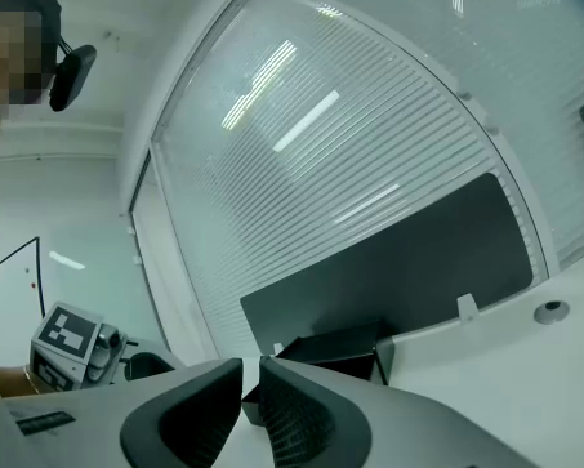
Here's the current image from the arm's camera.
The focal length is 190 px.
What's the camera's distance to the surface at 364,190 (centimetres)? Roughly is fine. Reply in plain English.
The distance from the camera to the surface at 364,190 is 48 cm.
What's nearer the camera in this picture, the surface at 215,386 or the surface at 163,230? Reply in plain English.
In the depth comparison of the surface at 215,386 and the surface at 163,230, the closer one is the surface at 215,386.
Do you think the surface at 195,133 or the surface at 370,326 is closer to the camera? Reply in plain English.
The surface at 195,133 and the surface at 370,326 differ in depth, and the closer of them is the surface at 370,326.
